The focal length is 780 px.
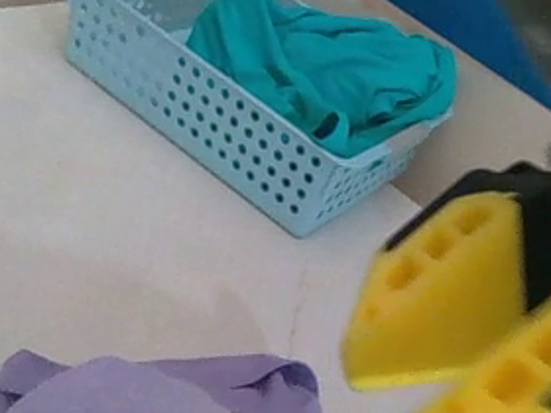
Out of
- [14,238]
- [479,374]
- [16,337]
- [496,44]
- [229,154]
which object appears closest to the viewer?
[479,374]

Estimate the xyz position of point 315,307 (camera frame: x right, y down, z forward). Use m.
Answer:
(0.029, 0.073, 0.554)

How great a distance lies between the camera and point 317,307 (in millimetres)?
553

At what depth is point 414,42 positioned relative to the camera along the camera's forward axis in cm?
65.0

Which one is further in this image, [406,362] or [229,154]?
[229,154]

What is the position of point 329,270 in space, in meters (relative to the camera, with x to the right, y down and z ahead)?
(0.042, 0.050, 0.594)

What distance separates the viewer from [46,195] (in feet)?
1.777

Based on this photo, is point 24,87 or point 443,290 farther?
point 24,87

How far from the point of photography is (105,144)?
615mm

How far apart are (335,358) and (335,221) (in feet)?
0.529

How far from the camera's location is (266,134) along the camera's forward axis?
585 mm

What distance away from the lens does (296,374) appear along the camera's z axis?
46.1 cm

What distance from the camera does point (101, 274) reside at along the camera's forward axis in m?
0.500

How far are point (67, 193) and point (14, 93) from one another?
0.120 meters

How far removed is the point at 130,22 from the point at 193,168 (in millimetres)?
121

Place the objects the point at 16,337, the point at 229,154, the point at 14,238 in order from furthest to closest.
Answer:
the point at 229,154
the point at 14,238
the point at 16,337

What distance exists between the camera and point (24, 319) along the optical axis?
1.477 ft

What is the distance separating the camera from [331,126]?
22.20 inches

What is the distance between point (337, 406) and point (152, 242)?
17.1cm

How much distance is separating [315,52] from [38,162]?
23.2 cm

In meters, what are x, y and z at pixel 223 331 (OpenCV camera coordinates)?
(-0.033, 0.081, 0.499)

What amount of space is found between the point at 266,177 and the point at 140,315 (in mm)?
165
